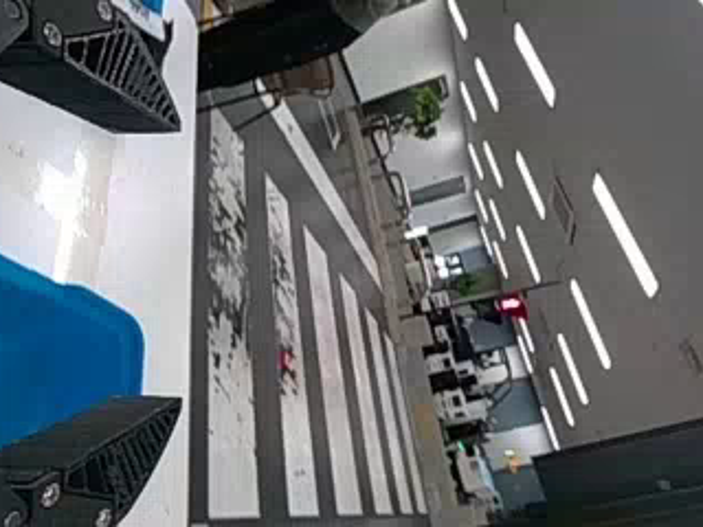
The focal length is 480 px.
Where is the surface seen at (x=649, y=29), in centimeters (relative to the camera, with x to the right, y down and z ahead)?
(197.0, -155.2, 312.2)

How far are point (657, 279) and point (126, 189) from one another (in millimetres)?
4218

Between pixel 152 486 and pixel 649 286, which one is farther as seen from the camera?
pixel 649 286

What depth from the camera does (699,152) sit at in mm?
2942

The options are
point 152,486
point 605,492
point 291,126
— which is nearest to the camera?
point 152,486

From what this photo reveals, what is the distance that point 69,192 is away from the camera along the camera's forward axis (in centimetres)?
47.7

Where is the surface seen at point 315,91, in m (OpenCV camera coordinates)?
(-0.216, -1.028, 2.832)

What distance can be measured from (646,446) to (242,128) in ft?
9.71

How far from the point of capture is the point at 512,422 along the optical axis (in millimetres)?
7678

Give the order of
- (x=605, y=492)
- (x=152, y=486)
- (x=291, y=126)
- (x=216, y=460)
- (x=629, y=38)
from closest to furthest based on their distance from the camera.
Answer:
(x=152, y=486) < (x=605, y=492) < (x=216, y=460) < (x=629, y=38) < (x=291, y=126)

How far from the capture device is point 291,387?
9.479 ft

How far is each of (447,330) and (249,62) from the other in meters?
6.64

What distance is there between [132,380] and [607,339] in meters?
5.51

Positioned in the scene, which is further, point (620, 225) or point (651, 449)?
point (620, 225)

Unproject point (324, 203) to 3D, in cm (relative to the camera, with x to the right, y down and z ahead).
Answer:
(-30.0, -65.8, 519.7)

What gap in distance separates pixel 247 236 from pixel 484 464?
657.0 centimetres

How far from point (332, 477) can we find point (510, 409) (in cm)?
544.2

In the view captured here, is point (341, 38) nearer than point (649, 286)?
Yes

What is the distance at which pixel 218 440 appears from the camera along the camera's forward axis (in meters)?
1.98

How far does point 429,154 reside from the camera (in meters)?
7.17

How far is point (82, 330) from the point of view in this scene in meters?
0.37

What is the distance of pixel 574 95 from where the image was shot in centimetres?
441.7

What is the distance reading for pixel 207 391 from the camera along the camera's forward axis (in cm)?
199.7
